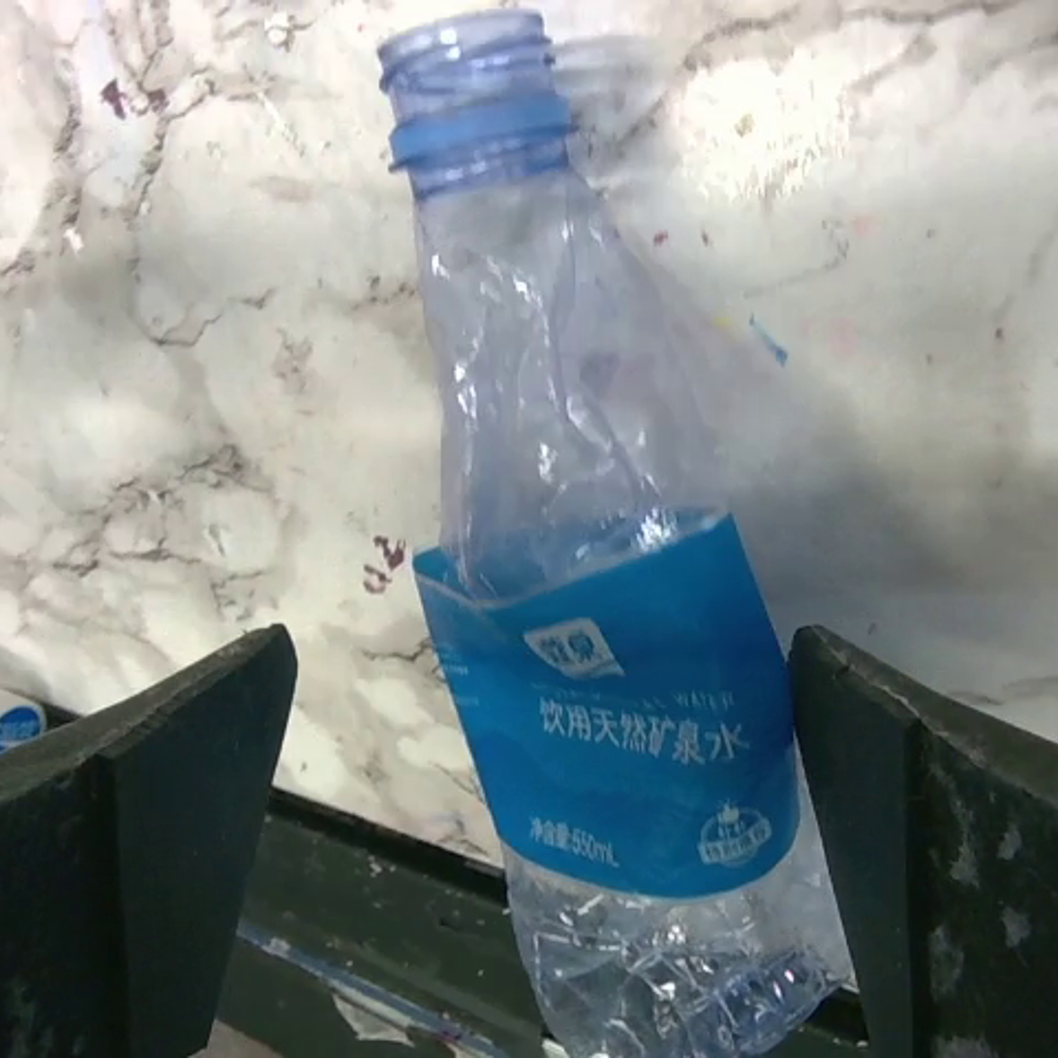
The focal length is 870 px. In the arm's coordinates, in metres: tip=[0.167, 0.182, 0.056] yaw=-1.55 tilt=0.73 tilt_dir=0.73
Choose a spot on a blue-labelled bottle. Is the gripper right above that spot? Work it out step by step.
Blue-labelled bottle: at (600, 627)
Where the gripper would land: (537, 648)
Gap right in the picture ~ 0.013 m
Gap up in the picture ~ 0.009 m
Picture right, in the arm's axes = (cos(yaw), sin(yaw)) = (cos(-1.55), sin(-1.55)) = (0.021, -1.000)
Picture up, in the arm's axes = (-sin(yaw), cos(yaw)) = (1.000, 0.021)
Move = gap right * picture right + gap up * picture up = 0.013 * (0.021, -1.000) + 0.009 * (1.000, 0.021) = (0.009, -0.013) m
Target = tip + move = (0.167, 0.182) + (0.009, -0.013) = (0.176, 0.169) m
Length of the move = sqrt(0.009**2 + (-0.013)**2) = 0.016 m
Lined up (within 0.02 m)? 0.016 < 0.02, so yes
